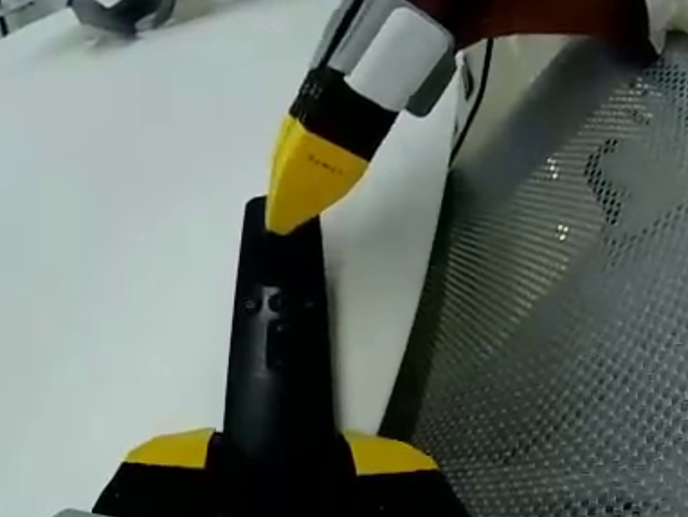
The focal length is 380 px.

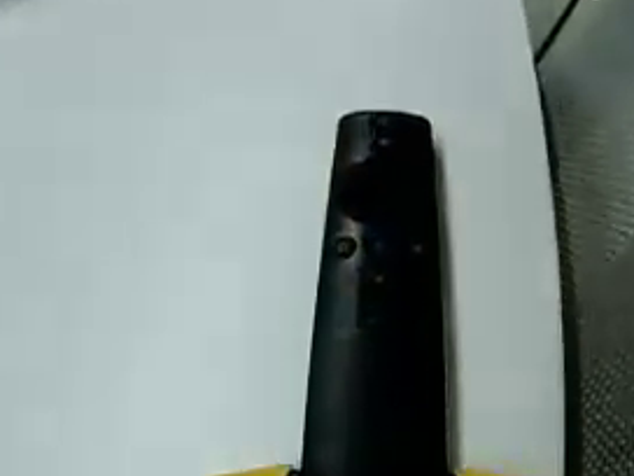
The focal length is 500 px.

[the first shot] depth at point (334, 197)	14.2 cm
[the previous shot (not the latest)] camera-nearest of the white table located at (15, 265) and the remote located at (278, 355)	The remote
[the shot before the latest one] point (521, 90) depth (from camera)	21.0 cm
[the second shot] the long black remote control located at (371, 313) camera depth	12.8 cm
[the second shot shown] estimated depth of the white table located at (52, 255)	18.7 cm
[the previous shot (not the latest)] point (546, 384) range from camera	12.0 cm
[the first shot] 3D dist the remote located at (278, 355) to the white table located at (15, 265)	16.8 cm
